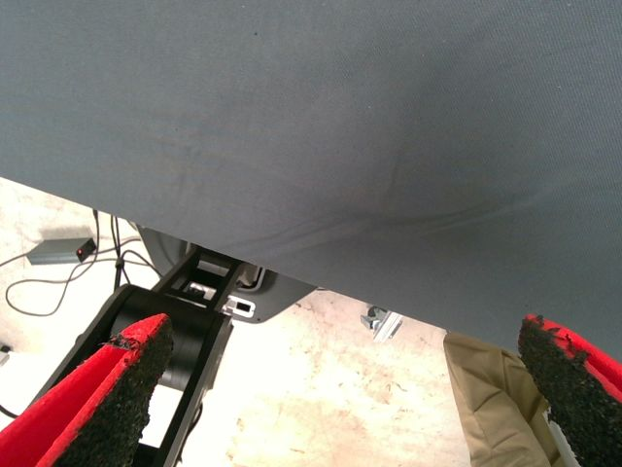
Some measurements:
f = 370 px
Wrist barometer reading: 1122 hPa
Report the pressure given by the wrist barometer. The wrist barometer reads 1122 hPa.
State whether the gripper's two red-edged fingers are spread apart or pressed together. spread apart
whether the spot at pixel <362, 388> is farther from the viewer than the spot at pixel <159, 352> yes
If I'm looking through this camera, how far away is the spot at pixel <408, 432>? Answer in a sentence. The estimated depth of the spot at pixel <408, 432> from the camera is 1.71 m.
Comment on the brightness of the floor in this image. The floor is very bright and looks overexposed in places.
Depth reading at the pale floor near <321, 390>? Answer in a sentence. The estimated depth of the pale floor near <321, 390> from the camera is 1.61 m.
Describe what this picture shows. A gripper with red and black fingers is over a large dark grey fabric-like surface, with black equipment, cables and a khaki fabric item on a pale, marked floor below.
